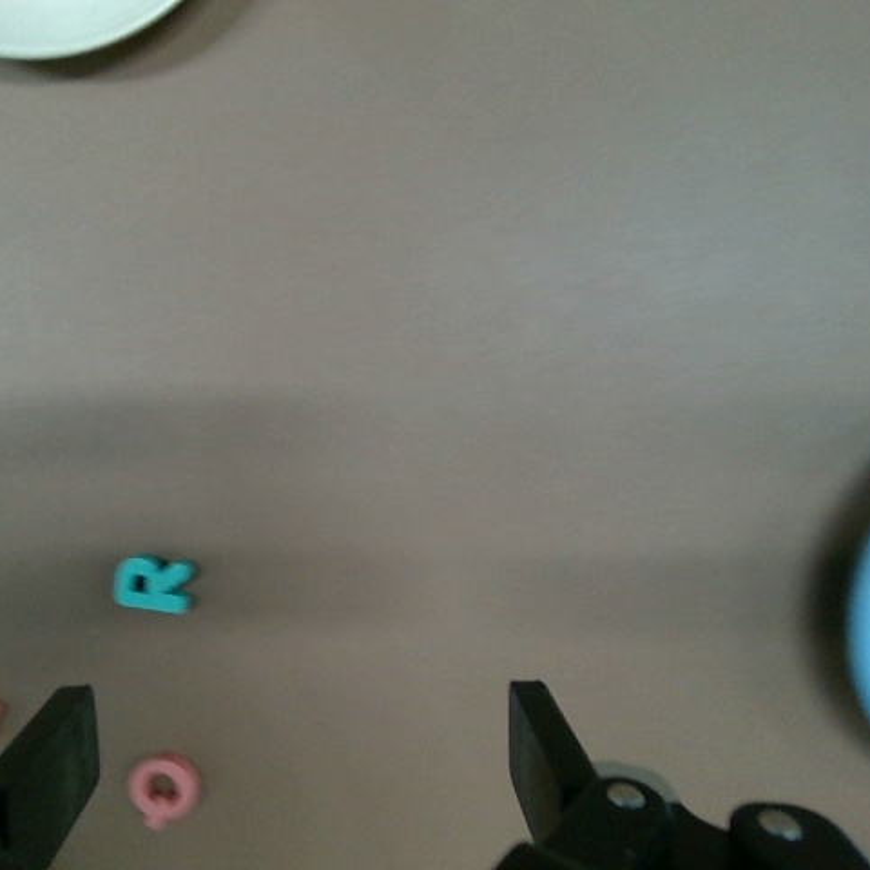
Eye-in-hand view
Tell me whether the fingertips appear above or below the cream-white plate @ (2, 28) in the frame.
below
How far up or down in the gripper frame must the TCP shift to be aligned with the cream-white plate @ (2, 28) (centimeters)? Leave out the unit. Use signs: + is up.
22.2
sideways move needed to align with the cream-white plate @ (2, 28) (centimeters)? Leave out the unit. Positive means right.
-14.0
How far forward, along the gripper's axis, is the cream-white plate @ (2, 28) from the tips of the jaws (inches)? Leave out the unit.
6.7
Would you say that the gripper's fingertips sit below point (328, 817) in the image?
no
